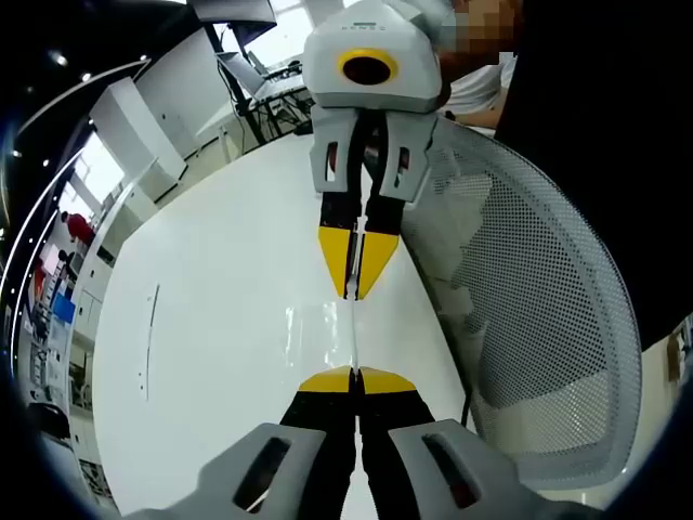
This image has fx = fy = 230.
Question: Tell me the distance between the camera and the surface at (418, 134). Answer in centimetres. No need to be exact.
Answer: 12

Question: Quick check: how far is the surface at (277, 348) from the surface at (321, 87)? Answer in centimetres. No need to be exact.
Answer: 30

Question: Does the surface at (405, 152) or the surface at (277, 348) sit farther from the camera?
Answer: surface at (277, 348)

